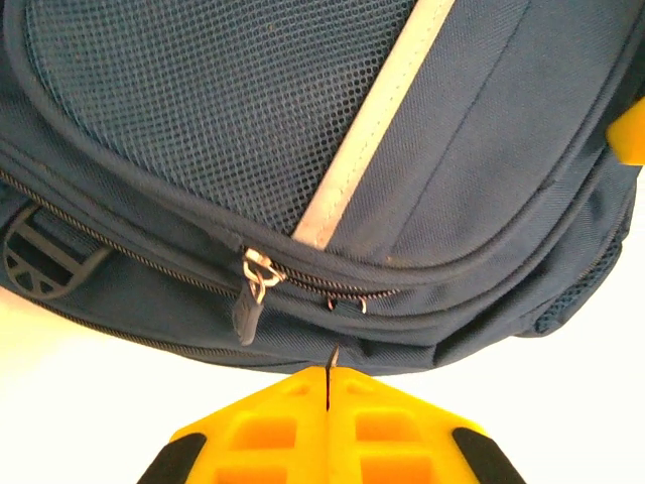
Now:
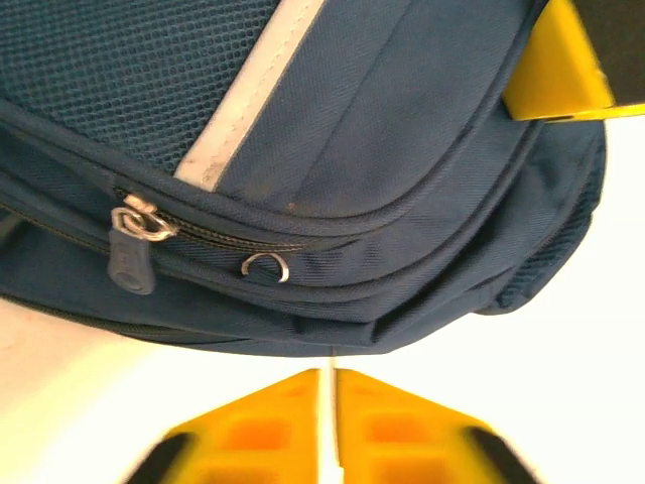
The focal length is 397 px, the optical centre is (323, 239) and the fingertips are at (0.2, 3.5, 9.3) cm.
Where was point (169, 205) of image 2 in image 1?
[286, 260]
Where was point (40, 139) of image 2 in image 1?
[184, 209]
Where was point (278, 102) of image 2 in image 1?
[378, 165]
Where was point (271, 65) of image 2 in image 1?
[372, 131]
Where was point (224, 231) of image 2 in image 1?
[329, 279]
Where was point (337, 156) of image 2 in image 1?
[427, 211]
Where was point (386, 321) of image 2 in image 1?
[445, 345]
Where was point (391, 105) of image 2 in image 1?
[477, 160]
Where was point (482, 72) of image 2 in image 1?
[565, 124]
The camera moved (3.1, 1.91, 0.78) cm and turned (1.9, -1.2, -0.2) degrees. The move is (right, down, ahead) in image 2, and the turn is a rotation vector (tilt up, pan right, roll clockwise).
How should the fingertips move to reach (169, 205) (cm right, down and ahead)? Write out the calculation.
Same point in image 1: (286, 260)
Lens distortion: small
Without the rotation = (286, 260) rotated by (-1.9, 1.2, 0.2) degrees = (294, 273)
Shift in x = 294 - 169 = 125 px
Pixels from centre = 294 - 323 = -29 px
Depth = (focal length · move right - pixels from centre · move ahead) / shift = (397 · 3.1 - (-29) · 0.78) / 125 = (1230.7 - (-22.62)) / 125 = 1253.32 / 125 = 10.0 cm
Right of the camera = (x - centre x) · depth / focal length = (169 - 323) · 10.0 / 397 = -3.9 cm
Down from the camera = (y - centre y) · depth / focal length = (205 - 239) · 10.0 / 397 = -0.9 cm
From the fingertips = (right, down, depth) - fingertips = (-3.9, -0.9, 10.0) - (0.2, 3.5, 9.3) = (-4.1, -4.4, 0.7) cm
Between the fingers? no
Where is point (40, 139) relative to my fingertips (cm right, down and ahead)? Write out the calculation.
Same point in image 1: (184, 209)
Lens distortion: small
Without the rotation = (184, 209) rotated by (-1.9, 1.2, 0.2) degrees = (194, 222)
Shift in x = 194 - 40 = 154 px
Pixels from centre = 194 - 323 = -129 px
Depth = (focal length · move right - pixels from centre · move ahead) / shift = (397 · 3.1 - (-129) · 0.78) / 154 = (1230.7 - (-100.62)) / 154 = 1331.32 / 154 = 8.6 cm
Right of the camera = (x - centre x) · depth / focal length = (40 - 323) · 8.6 / 397 = -6.1 cm
Down from the camera = (y - centre y) · depth / focal length = (139 - 239) · 8.6 / 397 = -2.2 cm
From the fingertips = (right, down, depth) - fingertips = (-6.1, -2.2, 8.6) - (0.2, 3.5, 9.3) = (-6.3, -5.7, -0.7) cm
Between the fingers? no
